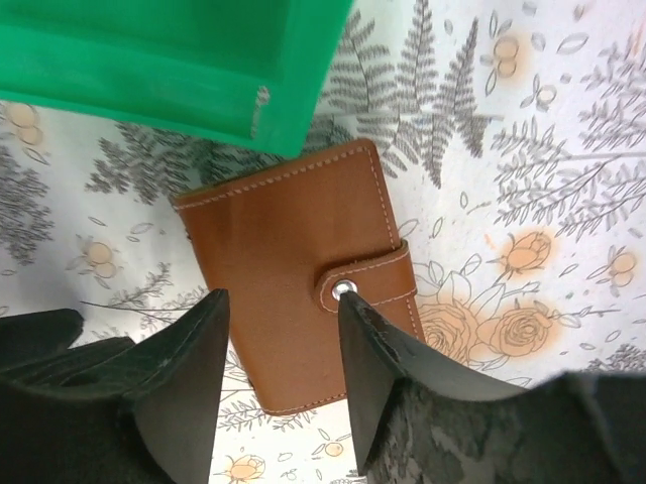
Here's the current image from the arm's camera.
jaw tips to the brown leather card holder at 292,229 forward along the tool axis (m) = 0.029
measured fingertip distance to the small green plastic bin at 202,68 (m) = 0.077
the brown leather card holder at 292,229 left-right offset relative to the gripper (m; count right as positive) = +0.003
